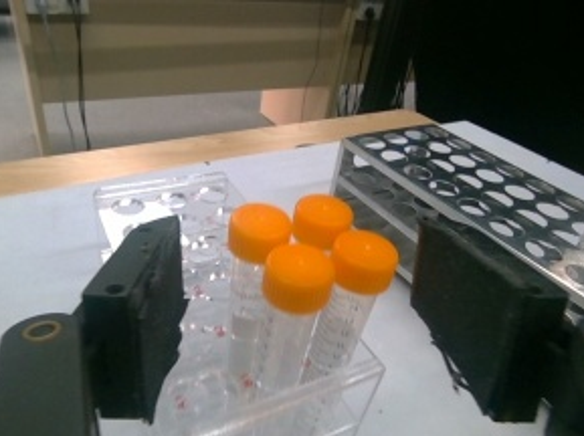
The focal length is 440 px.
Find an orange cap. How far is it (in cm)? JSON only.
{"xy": [298, 271], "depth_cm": 12.5}
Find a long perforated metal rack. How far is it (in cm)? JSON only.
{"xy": [413, 172], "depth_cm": 29.5}
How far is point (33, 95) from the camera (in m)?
1.379
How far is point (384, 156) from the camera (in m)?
0.310
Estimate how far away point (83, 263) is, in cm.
29.7
